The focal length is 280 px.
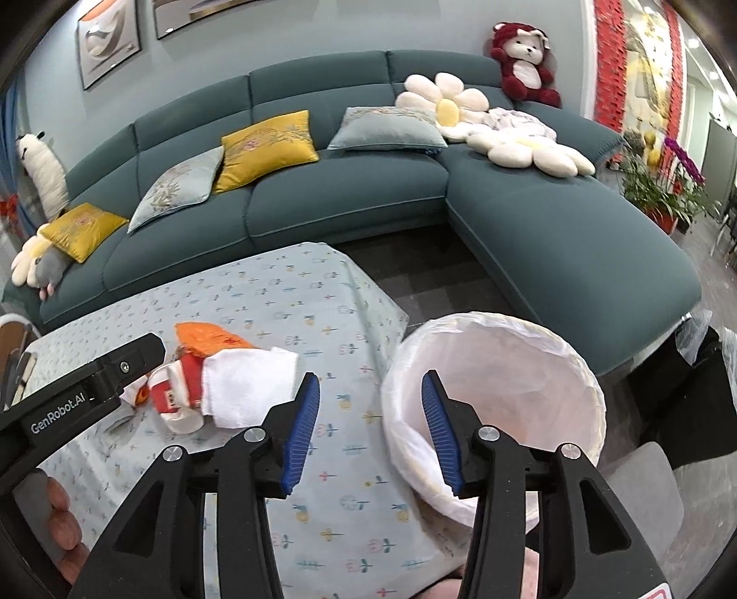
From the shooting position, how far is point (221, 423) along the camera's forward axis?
0.829 feet

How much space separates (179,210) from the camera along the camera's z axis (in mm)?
866

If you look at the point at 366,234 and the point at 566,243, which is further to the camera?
the point at 366,234

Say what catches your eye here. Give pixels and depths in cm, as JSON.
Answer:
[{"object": "white bag", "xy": [498, 369], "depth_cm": 38.9}]

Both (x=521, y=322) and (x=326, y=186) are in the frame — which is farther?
(x=326, y=186)

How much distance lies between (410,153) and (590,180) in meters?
0.705

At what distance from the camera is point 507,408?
16.36 inches

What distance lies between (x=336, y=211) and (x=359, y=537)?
85.6 centimetres

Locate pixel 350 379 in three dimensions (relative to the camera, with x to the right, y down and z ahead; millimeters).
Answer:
(-23, 80, 326)

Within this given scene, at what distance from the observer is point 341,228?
3.022 feet

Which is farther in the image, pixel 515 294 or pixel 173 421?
pixel 515 294

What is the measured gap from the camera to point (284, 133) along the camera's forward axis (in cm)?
94.9

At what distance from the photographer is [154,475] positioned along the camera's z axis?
0.053 m

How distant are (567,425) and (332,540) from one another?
1.004 ft

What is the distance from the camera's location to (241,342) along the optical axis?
33.4cm

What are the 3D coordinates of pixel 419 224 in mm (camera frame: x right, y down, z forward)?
(180, -316, 1008)

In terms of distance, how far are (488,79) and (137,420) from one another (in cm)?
198.8

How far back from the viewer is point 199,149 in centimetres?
105.5
